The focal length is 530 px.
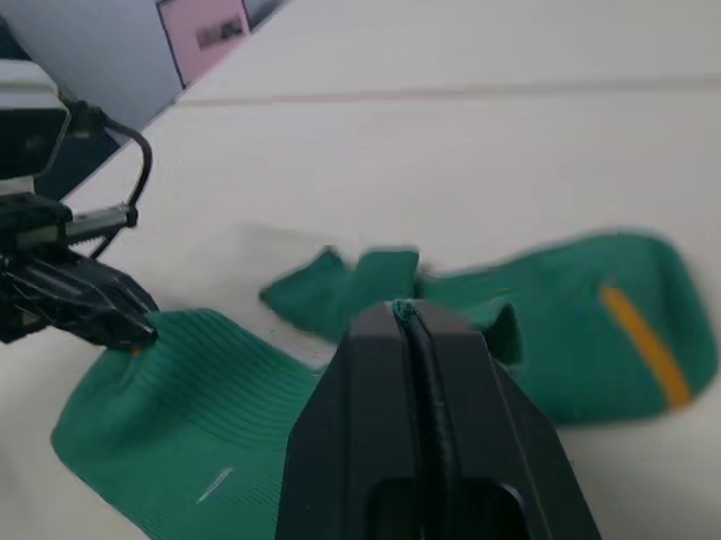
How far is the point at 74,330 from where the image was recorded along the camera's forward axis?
21.2 centimetres

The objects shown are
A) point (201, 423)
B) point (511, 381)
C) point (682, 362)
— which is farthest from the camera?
point (201, 423)

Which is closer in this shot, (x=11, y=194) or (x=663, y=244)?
(x=663, y=244)

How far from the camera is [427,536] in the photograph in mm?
63

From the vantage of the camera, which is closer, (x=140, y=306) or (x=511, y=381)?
(x=511, y=381)

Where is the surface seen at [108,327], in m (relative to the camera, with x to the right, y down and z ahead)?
(-0.098, 0.023, 0.205)

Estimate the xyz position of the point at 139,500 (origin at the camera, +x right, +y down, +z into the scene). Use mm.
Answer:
(-85, 89, 202)

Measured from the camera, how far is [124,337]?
0.667 ft

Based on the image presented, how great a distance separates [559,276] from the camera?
182 mm

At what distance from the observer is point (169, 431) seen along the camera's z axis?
0.210 m

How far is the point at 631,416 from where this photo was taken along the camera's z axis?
14.9cm

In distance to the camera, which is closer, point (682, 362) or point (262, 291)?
point (682, 362)

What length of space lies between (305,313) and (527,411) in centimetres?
18.7

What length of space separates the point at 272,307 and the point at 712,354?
0.186 meters

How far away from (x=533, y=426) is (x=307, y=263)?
217 mm

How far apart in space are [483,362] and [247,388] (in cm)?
15.5

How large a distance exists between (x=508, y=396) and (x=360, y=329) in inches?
0.87

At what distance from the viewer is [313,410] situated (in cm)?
6.9

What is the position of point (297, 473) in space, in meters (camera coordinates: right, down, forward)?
(-0.008, 0.025, 0.064)

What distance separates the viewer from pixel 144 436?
212 mm

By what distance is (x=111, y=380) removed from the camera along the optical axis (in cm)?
22.4

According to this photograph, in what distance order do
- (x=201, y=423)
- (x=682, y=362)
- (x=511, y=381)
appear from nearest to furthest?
(x=511, y=381)
(x=682, y=362)
(x=201, y=423)

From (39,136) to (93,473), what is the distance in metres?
0.146
